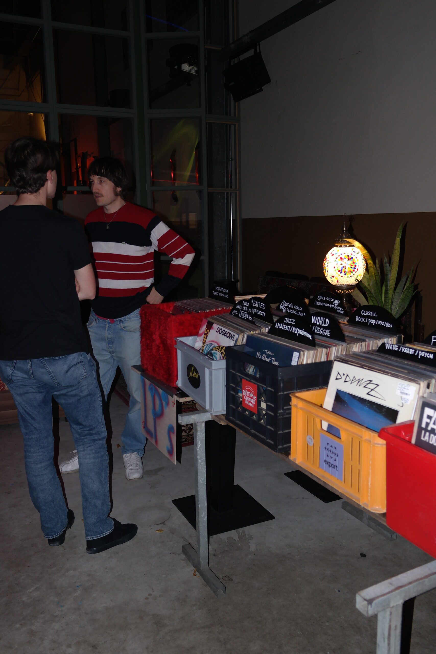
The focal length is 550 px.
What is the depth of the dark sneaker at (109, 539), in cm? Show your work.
Edge pixels: (86, 545), (137, 525)
Physical span across the view ≈ 25.9 cm
Span in pixels = √((137 − 86)² + (545 − 525)²) = 55 px
Depth = focal length × physical span / span in pixels = 550 × 25.9 / 55 = 259.0 cm
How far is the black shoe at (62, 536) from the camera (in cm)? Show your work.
Edge pixels: (73, 511), (50, 546)
Physical span across the view ≈ 20.0 cm
Span in pixels = √((73 − 50)² + (546 − 511)²) = 42 px
Depth = focal length × physical span / span in pixels = 550 × 20.0 / 42 = 261.9 cm
